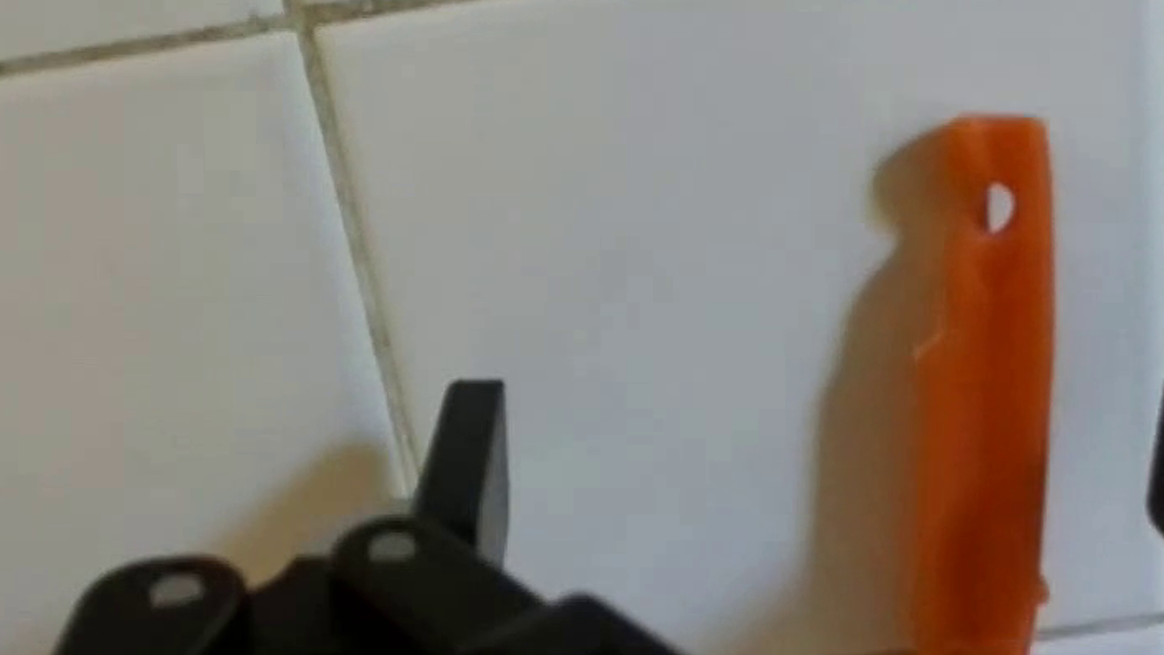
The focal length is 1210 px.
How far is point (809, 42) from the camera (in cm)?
15.6
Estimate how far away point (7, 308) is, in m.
0.168
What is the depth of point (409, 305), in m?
0.168
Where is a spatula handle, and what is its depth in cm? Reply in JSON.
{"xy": [986, 412], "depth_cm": 16.2}
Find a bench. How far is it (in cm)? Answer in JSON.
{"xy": [619, 215], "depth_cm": 16.4}
